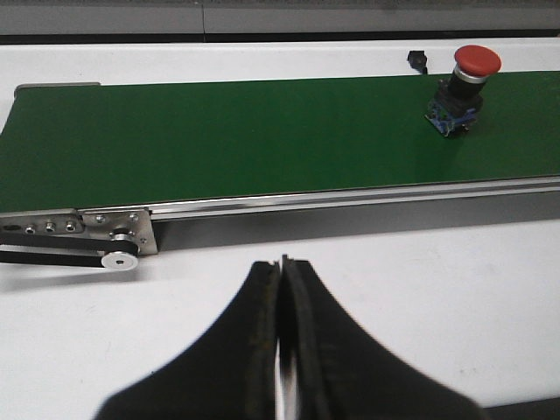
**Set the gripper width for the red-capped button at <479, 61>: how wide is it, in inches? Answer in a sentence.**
The physical width of the red-capped button at <479, 61> comes out to 1.4 in.

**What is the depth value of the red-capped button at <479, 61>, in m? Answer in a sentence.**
The red-capped button at <479, 61> has a depth from the camera of 0.351 m.

